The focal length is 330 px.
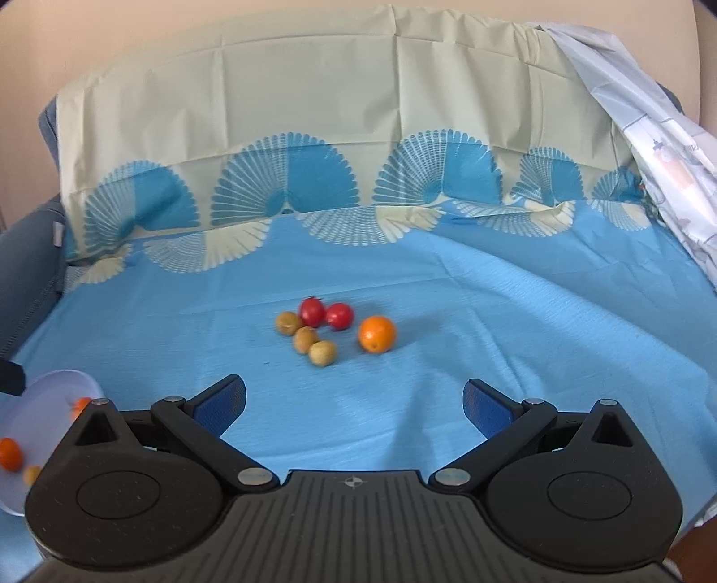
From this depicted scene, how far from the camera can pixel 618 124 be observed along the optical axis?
53.8 cm

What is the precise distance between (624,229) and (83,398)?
3.044 ft

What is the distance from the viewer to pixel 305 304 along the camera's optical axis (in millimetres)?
377

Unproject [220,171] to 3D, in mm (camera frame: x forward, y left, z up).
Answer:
(536, 242, 232)

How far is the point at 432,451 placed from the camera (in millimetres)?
240

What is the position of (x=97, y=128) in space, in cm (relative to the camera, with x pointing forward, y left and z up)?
(44.3, 50.3, 33.7)

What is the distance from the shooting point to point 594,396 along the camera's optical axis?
10.18 inches

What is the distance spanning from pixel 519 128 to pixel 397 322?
531 millimetres

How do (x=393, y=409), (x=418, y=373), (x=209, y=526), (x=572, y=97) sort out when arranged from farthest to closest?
(x=572, y=97) → (x=418, y=373) → (x=393, y=409) → (x=209, y=526)

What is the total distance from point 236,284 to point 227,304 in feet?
0.141

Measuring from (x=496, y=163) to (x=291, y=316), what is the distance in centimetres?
49.3

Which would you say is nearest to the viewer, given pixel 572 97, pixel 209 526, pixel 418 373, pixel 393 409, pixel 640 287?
pixel 209 526

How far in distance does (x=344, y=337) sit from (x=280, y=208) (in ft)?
1.091

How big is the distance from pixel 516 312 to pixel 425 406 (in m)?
0.182

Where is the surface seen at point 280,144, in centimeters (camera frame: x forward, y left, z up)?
(54.3, 13.3, 27.8)

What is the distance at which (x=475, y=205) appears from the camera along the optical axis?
58.1cm

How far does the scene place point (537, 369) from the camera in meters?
0.298

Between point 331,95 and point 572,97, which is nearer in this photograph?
point 331,95

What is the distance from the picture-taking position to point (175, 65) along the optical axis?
439 mm

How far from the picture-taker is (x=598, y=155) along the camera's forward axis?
2.069ft

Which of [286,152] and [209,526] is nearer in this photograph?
[209,526]

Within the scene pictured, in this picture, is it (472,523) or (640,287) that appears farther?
(640,287)

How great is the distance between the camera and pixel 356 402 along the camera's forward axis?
288mm
